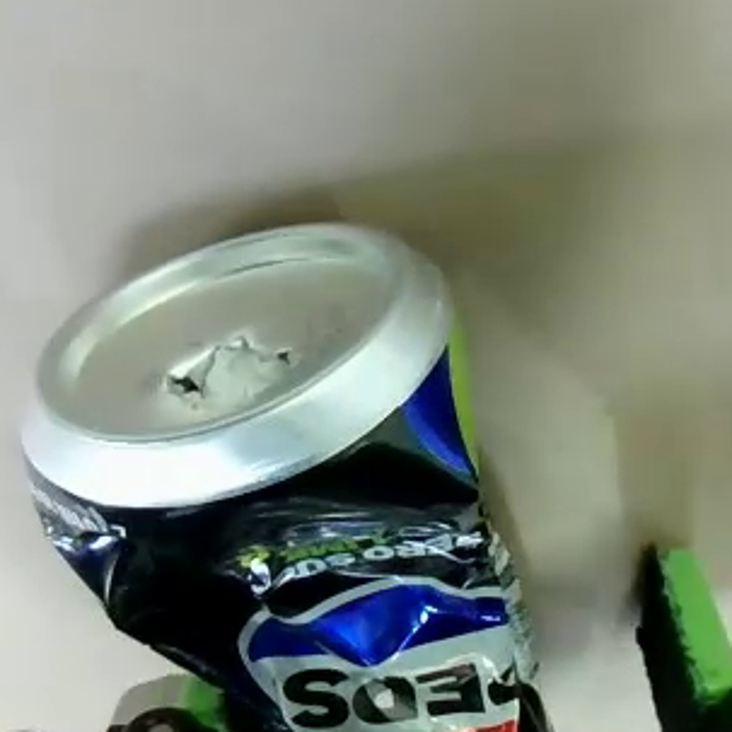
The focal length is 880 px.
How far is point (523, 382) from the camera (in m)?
0.13
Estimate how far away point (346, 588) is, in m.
0.10
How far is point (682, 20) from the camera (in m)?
0.10
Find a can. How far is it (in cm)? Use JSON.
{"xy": [252, 460], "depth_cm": 8.7}
